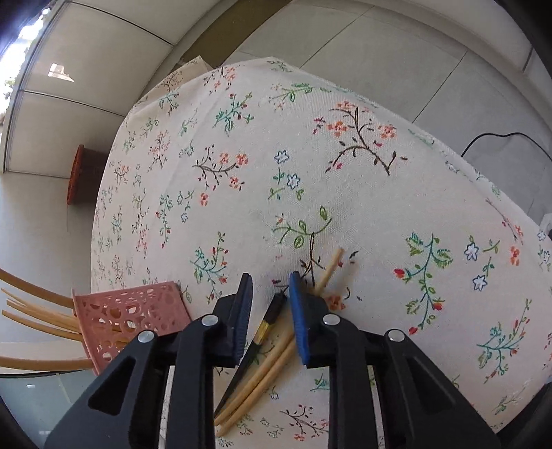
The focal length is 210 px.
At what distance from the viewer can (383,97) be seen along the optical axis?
1.057ft

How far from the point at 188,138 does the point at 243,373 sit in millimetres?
215

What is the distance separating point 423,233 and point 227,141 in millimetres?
149

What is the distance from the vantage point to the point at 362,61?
338mm

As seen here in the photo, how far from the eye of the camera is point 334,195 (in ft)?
0.374

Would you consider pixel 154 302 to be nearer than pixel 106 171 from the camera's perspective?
Yes

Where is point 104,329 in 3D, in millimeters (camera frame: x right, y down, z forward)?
(-119, 71, 102)

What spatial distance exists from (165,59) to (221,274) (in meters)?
1.062

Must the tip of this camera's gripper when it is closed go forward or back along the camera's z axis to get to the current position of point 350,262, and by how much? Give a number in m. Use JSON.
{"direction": "back", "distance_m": 0.021}

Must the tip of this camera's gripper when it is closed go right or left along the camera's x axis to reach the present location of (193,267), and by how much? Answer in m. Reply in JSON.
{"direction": "left", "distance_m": 0.068}

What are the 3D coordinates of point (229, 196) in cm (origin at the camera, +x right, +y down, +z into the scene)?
(-3.2, -2.3, 15.1)

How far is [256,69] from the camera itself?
15.3 centimetres

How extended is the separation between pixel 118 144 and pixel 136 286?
23.6cm

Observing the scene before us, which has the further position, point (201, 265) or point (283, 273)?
point (201, 265)

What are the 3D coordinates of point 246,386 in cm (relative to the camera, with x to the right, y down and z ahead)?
(-2.0, 12.1, 13.0)

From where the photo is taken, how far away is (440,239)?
0.274ft

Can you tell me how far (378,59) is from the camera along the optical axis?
318 millimetres

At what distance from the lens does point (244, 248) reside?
14.3 centimetres

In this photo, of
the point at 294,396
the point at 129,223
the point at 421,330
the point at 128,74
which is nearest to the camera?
the point at 421,330

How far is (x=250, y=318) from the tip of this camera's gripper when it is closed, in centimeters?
3.2

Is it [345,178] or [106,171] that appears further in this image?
[106,171]

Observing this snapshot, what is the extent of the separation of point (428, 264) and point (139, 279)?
288mm

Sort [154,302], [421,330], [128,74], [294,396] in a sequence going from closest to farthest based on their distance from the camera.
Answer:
[421,330]
[294,396]
[154,302]
[128,74]

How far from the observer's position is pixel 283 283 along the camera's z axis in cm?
12.8

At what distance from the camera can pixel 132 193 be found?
0.240 metres

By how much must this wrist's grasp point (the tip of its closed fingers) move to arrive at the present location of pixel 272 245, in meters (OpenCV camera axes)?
(-0.001, -0.026, 0.003)

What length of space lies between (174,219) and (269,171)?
108 millimetres
